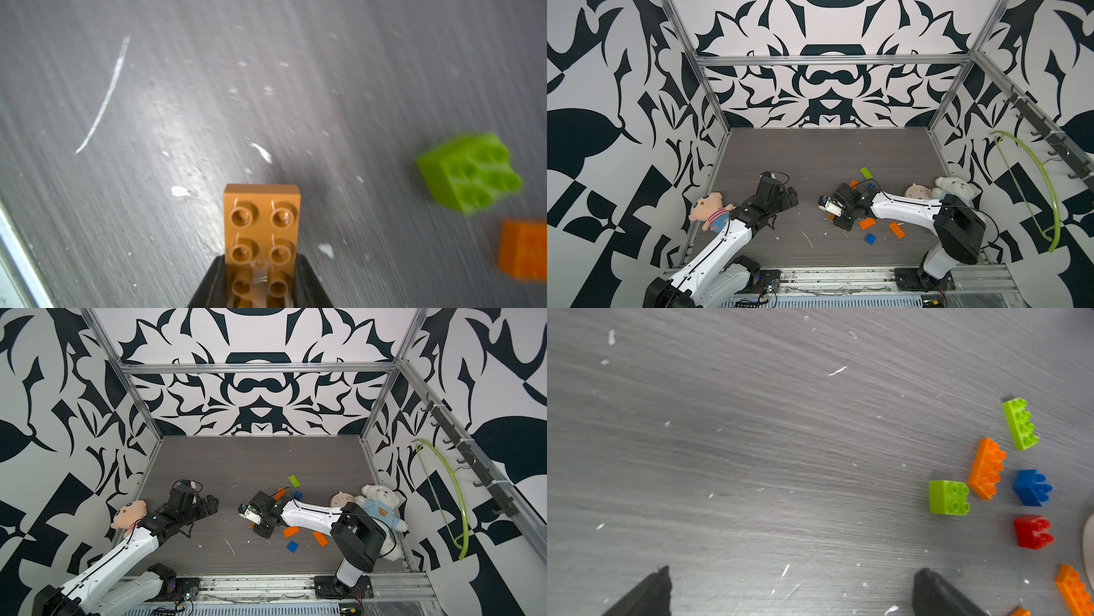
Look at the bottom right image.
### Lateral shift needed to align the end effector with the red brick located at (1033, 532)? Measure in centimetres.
29.5 cm to the right

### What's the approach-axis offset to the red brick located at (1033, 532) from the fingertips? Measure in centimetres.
Approximately 17.1 cm

